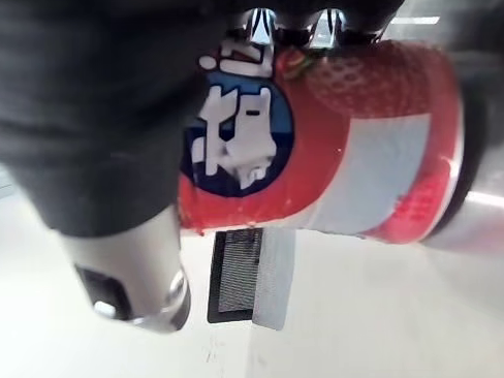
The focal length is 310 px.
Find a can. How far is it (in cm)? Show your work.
Position in the image: (333, 142)
Edge pixels: (317, 229), (328, 49)
Apparent size = sqrt((328 - 317)^2 + (229 - 49)^2) = 180 px
True size: about 5.8 cm
Depth = focal length * true size / apparent size = 310 * 5.8 / 180 = 10.0 cm
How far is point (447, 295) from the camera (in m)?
0.128
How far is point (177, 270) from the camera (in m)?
0.086
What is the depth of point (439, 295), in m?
0.131
